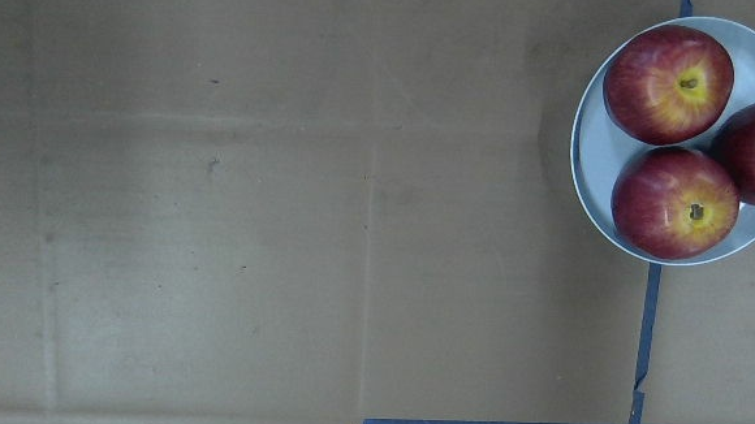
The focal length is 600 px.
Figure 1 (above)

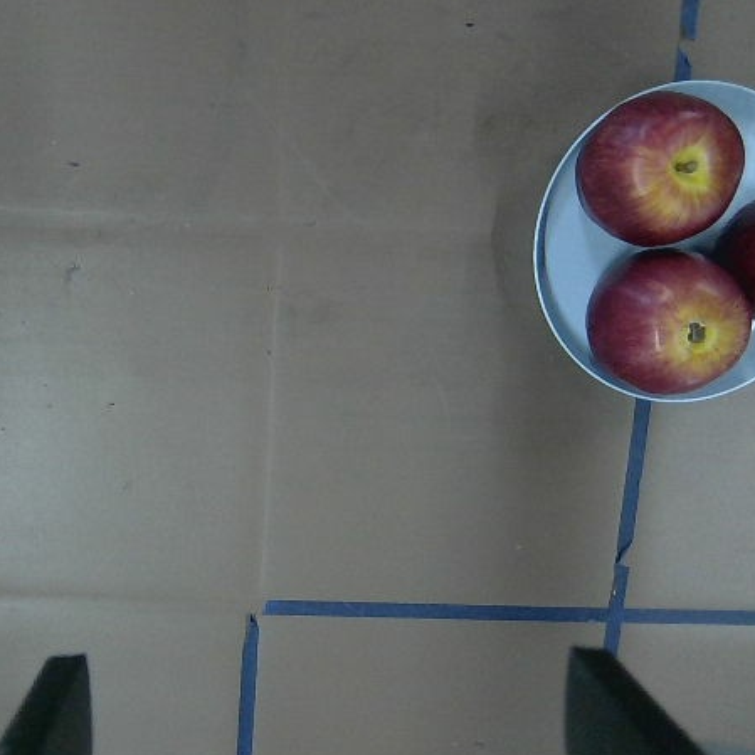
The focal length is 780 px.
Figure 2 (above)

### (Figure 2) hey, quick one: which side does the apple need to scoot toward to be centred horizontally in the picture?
left

